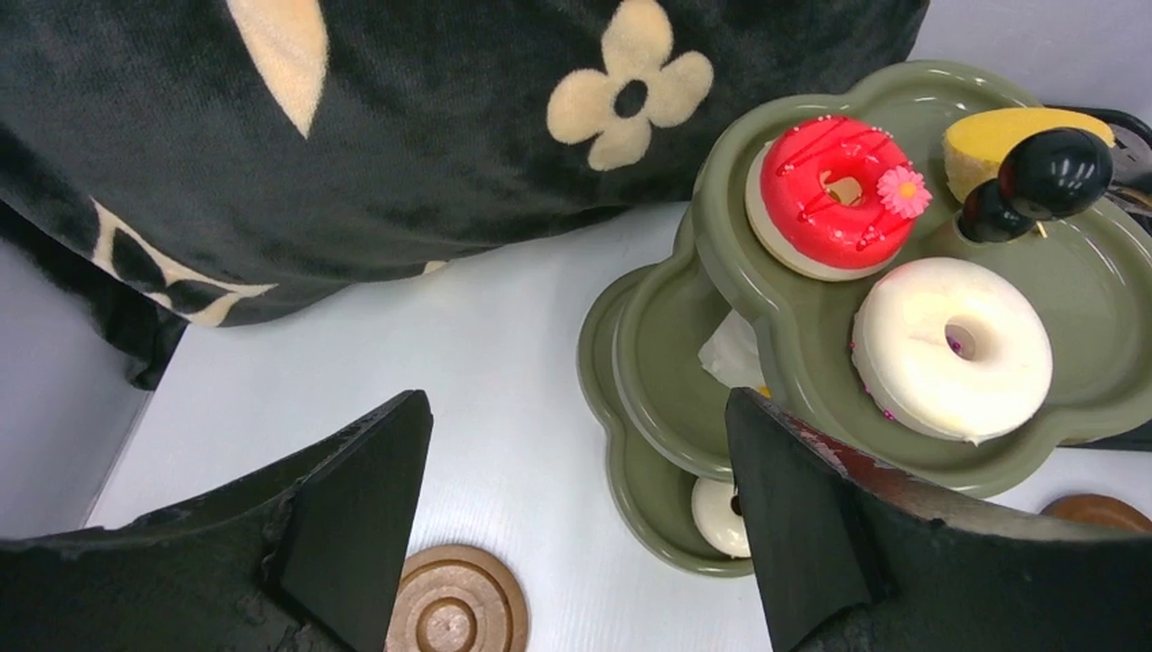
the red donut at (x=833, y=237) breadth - 6.4 cm
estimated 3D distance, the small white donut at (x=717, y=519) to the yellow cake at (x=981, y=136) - 27.9 cm
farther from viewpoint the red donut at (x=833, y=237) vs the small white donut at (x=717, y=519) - the small white donut
